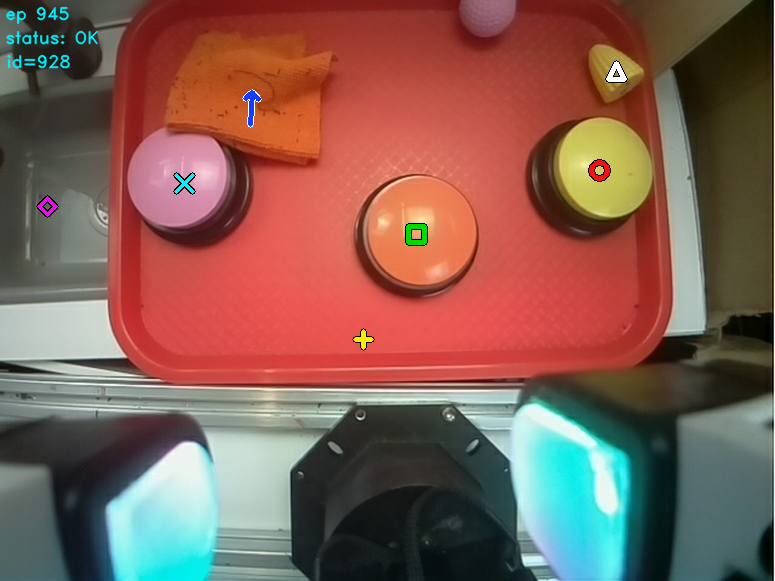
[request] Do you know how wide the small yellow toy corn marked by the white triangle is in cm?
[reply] 2.9 cm.
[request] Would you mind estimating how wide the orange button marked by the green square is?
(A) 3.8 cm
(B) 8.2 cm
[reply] (B)
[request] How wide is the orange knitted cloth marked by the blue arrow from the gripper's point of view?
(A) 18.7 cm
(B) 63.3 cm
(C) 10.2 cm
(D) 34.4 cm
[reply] (C)
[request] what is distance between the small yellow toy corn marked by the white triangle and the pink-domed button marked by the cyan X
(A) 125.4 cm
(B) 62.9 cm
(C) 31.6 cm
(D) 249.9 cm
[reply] (C)
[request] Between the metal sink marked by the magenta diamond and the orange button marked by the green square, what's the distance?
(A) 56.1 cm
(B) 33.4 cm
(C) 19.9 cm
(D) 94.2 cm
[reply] (B)
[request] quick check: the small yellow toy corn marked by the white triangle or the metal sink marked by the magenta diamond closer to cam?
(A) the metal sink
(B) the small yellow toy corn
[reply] (B)
